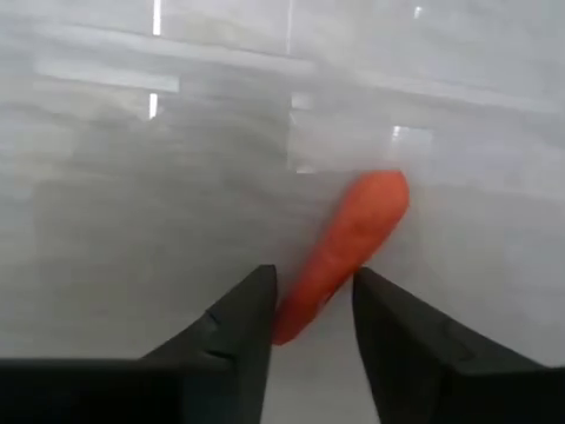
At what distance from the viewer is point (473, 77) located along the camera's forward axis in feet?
0.326

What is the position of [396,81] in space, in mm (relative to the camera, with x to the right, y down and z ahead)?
(29, -33, 97)

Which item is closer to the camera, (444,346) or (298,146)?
(444,346)

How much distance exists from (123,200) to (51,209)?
1.7cm

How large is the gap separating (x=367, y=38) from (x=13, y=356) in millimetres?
122

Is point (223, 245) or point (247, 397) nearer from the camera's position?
point (247, 397)

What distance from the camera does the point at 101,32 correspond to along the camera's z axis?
84 mm

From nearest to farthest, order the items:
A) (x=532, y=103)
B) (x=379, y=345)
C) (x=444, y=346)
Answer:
(x=444, y=346), (x=379, y=345), (x=532, y=103)

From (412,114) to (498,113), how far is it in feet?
0.081

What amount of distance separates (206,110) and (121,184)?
0.090 feet

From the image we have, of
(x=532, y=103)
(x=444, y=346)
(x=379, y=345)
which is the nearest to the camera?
(x=444, y=346)

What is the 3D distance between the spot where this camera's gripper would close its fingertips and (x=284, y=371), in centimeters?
2.9

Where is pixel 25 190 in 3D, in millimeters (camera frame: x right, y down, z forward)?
(-61, -5, 89)

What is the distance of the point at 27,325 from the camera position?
0.097 meters

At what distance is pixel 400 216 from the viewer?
99 millimetres

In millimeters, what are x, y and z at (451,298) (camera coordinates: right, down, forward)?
(51, 26, 114)

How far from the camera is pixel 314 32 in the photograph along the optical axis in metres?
0.091

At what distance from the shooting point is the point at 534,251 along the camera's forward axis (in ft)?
0.377

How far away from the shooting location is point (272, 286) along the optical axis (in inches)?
3.64

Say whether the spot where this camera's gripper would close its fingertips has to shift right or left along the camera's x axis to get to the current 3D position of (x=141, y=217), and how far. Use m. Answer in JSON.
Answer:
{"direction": "left", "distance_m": 0.045}

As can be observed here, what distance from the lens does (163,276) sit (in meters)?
0.099

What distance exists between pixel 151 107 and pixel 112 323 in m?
0.057

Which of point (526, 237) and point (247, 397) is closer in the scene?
point (247, 397)

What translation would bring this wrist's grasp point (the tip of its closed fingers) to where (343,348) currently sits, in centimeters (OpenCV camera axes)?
(0.8, 2.1, 0.3)

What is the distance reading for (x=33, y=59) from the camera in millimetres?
83

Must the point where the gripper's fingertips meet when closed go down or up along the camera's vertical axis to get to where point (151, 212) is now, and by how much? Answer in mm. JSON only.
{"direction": "up", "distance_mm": 19}

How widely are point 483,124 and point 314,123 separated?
0.046 m
